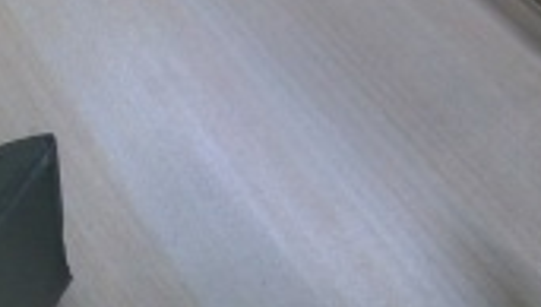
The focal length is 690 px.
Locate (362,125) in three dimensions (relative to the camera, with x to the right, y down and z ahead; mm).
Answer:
(17, -5, 130)

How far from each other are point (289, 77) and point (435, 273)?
0.046m

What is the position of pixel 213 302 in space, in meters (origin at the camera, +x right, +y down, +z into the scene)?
(-0.010, 0.025, 0.115)

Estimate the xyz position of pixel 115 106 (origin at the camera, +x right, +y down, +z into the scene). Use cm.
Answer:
(-3.1, -0.9, 13.4)

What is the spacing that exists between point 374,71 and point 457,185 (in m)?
0.028

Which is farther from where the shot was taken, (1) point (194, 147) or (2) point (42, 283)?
(1) point (194, 147)

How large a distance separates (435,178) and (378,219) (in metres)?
0.013

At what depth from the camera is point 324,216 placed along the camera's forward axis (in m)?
0.121

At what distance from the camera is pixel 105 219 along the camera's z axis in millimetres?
122

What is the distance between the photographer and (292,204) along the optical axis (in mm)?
122

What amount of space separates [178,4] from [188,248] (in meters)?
0.055

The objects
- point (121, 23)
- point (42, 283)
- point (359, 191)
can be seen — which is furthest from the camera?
point (121, 23)

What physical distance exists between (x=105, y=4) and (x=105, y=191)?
1.75 inches

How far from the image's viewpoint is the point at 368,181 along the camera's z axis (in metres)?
0.124

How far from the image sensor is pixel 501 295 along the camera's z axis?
114mm

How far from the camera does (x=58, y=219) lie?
0.311ft

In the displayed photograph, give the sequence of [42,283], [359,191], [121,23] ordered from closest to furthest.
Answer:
[42,283]
[359,191]
[121,23]

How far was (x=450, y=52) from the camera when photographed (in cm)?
13.7

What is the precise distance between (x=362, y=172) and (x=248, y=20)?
4.1cm

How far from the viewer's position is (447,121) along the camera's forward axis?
0.129 meters

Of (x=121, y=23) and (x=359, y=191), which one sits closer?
(x=359, y=191)

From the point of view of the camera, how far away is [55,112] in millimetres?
134
